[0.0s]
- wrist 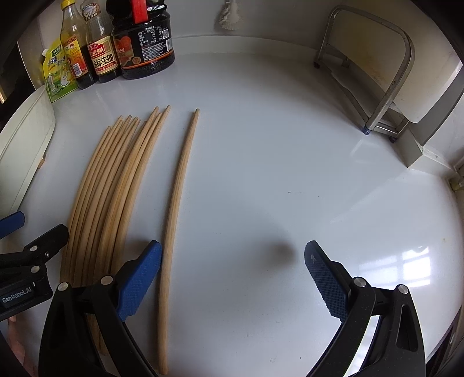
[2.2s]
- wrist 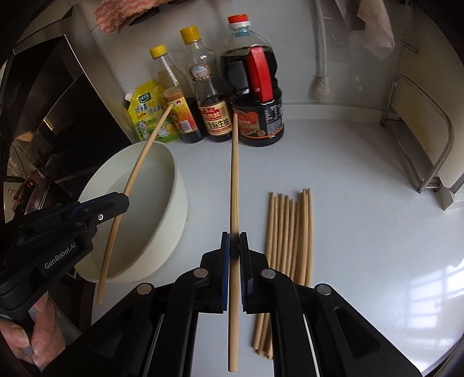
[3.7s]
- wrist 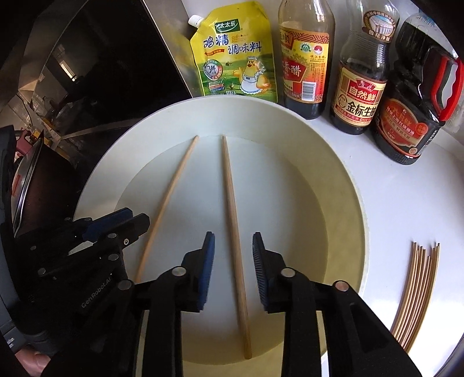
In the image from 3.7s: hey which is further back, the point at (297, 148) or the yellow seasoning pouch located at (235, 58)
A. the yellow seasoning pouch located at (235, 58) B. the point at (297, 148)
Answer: A
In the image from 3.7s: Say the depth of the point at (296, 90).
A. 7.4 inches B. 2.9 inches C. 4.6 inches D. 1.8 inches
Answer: A
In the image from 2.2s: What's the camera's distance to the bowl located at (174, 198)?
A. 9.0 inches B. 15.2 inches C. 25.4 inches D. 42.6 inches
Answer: A
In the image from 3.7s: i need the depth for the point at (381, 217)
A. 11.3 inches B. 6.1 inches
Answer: B
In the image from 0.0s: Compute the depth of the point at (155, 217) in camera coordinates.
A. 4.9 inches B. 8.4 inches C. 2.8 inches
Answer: A
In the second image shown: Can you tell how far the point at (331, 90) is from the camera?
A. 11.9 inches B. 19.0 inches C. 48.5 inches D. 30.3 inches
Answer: A
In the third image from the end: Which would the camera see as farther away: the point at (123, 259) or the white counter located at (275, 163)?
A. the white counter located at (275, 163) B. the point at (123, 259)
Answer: A
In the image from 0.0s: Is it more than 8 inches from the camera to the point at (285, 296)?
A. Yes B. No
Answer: B
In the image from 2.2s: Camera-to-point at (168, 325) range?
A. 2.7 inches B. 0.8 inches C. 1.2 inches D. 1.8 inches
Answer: D
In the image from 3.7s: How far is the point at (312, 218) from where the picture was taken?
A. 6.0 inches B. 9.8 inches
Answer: A
